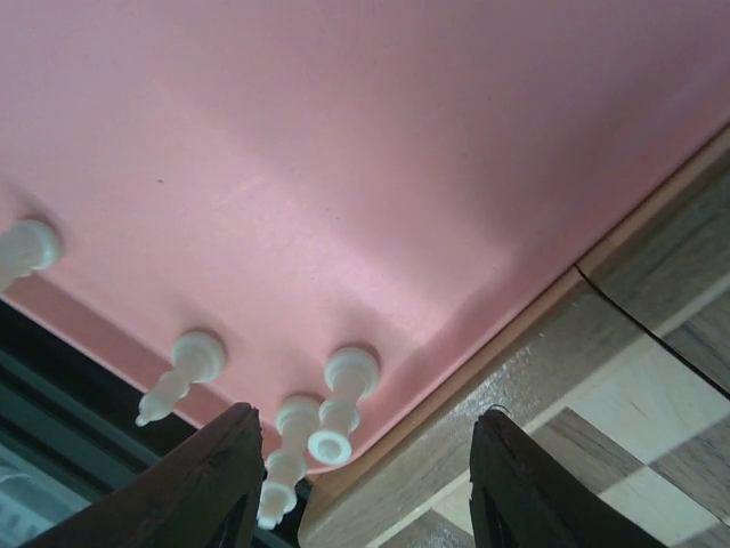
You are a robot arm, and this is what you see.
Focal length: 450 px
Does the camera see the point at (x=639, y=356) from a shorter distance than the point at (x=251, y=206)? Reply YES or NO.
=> YES
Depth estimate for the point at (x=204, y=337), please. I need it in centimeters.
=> 15.9 centimeters
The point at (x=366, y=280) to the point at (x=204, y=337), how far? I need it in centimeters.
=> 6.4 centimeters
